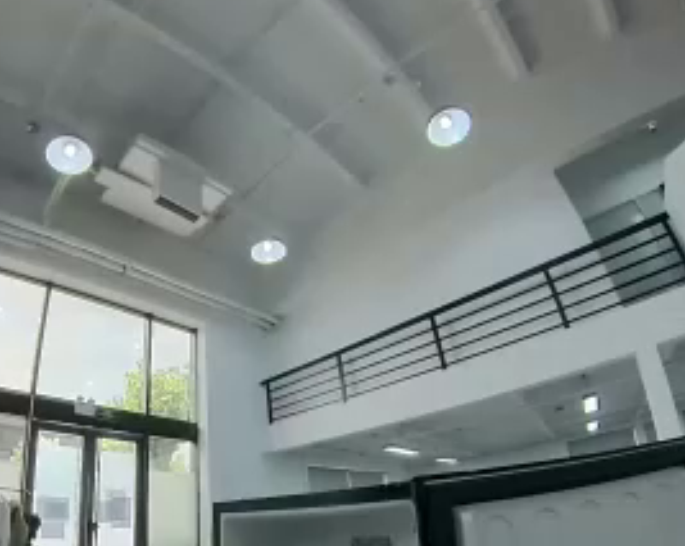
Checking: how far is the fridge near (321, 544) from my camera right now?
64.7 centimeters
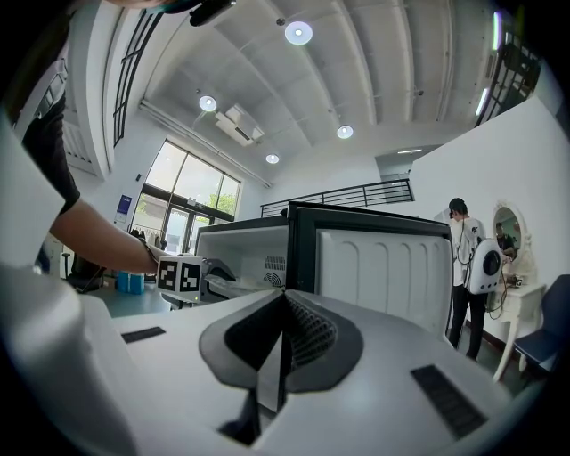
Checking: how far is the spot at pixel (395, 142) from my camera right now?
329.4 centimeters
